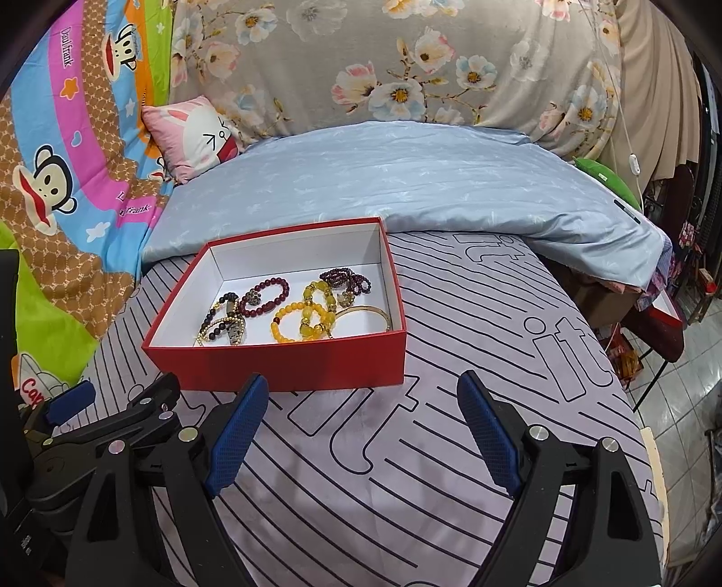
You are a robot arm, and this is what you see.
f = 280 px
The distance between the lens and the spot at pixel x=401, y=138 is 82.6 centimetres.
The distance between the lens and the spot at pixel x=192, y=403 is 21.9 centimetres.
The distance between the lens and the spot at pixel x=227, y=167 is 77.9 centimetres.
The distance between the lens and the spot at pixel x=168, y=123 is 61.5 centimetres.
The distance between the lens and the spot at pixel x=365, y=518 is 14.8 centimetres.
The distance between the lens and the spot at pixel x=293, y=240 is 32.9 centimetres.
